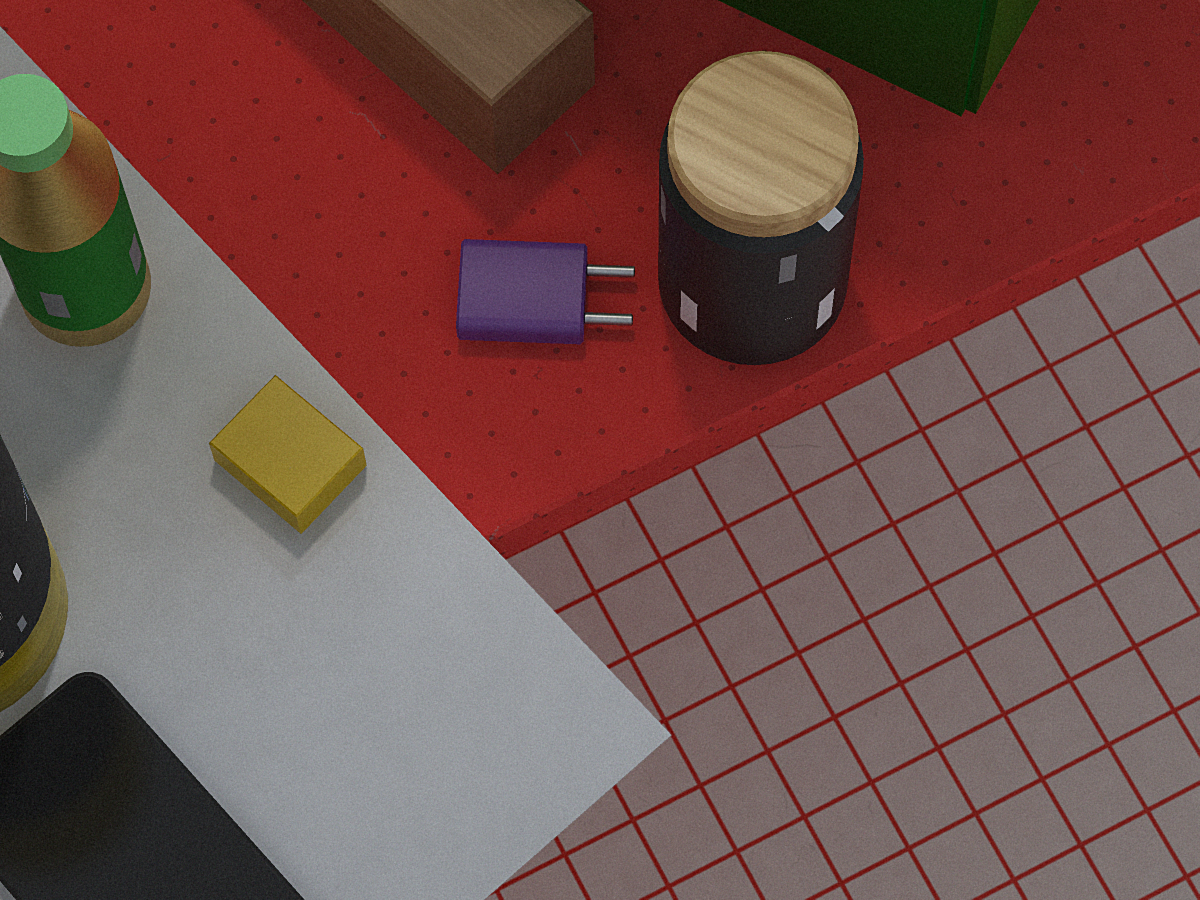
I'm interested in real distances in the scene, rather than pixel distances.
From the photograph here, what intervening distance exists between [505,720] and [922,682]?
75.5cm

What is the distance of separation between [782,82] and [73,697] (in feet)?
1.073

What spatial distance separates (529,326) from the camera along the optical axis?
4.251 ft

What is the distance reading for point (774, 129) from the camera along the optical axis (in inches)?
47.16

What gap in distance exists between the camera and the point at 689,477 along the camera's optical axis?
2.027 metres

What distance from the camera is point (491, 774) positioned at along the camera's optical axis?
1251 millimetres

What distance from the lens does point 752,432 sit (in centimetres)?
132.2

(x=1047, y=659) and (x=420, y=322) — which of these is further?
(x=1047, y=659)

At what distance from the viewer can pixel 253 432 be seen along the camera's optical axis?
4.188ft

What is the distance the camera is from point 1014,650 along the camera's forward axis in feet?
6.524

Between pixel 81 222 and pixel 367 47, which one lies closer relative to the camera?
pixel 81 222

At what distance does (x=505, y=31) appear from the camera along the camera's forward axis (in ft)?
4.218

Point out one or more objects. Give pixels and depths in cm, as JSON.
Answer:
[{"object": "jar", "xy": [758, 207], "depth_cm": 118.8}, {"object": "bottle", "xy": [66, 219], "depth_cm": 121.4}]

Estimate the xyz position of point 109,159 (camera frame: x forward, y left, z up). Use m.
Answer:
(1.223, 0.167, 0.099)

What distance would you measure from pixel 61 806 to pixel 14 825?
17mm

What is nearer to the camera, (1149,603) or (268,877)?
(268,877)

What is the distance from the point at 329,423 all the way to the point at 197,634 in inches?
3.48

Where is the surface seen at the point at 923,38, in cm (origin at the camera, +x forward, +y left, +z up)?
(130.0, -11.7, 14.9)
